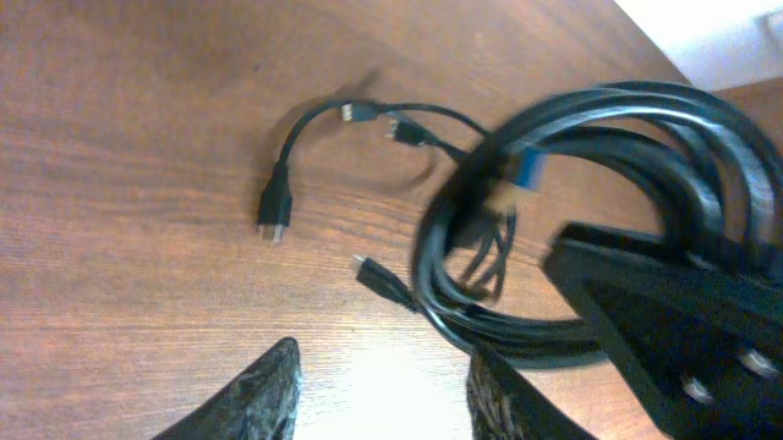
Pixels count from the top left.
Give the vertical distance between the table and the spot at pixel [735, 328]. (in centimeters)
Approx. 23.3cm.
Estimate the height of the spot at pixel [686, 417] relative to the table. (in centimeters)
Approx. 21.7cm.
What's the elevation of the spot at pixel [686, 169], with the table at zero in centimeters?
Approx. 22.2cm.
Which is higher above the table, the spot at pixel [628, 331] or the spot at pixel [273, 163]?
The spot at pixel [628, 331].
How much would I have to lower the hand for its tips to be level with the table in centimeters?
Approx. 18.6cm.
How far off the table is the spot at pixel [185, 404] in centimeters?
Approx. 0.0cm.
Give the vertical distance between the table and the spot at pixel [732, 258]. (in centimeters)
Approx. 22.9cm.
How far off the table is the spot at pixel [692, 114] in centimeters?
Approx. 22.7cm.
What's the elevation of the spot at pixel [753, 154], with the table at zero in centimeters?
Approx. 23.7cm.
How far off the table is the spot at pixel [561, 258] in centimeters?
Approx. 18.5cm.
